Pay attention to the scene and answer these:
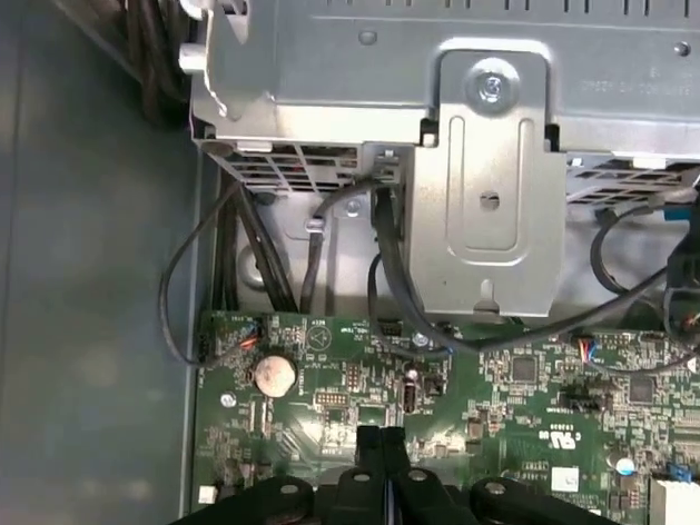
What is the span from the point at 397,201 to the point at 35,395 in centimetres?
12.2

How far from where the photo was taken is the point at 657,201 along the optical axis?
0.200 meters

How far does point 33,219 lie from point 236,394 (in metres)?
0.138

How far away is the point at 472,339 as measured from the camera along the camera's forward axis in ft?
0.665

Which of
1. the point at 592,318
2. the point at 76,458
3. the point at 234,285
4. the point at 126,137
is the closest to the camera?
the point at 76,458

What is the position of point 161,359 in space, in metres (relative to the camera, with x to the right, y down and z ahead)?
(-0.079, 0.041, 0.184)

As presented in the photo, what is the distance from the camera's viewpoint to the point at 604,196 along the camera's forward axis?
0.205 meters

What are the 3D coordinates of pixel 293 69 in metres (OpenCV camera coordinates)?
(-0.018, -0.062, 0.141)

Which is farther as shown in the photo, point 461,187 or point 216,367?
point 216,367

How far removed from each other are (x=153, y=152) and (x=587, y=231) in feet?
0.700

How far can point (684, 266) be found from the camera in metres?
0.167

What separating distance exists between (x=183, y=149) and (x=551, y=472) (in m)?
0.233

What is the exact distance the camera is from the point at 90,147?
0.128 metres

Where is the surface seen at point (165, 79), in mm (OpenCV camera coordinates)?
(-60, -59, 142)

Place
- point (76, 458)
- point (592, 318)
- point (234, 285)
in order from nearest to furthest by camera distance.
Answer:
point (76, 458) < point (592, 318) < point (234, 285)

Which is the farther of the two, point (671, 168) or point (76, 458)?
point (671, 168)

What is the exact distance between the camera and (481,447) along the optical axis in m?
0.216

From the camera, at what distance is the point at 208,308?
8.98 inches

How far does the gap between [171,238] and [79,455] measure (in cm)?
9.1

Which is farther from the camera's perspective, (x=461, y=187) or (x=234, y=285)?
(x=234, y=285)

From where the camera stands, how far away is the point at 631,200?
0.211 m

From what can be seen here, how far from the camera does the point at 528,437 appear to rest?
216 mm

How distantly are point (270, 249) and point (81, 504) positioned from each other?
133 millimetres
